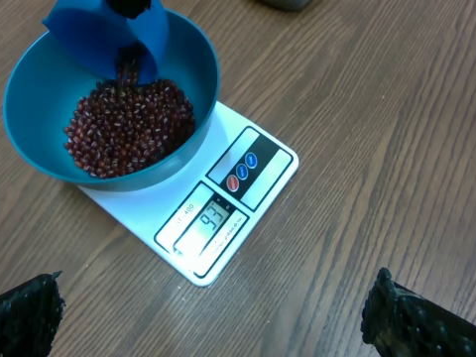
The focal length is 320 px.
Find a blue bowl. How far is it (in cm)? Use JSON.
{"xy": [51, 80], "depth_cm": 28.5}
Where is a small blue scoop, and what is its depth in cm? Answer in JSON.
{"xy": [90, 29], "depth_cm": 26.1}
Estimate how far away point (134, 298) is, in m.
0.278
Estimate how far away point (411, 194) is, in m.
0.301
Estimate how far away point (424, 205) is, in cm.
29.6
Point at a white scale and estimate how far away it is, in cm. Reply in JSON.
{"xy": [193, 214], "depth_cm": 28.5}
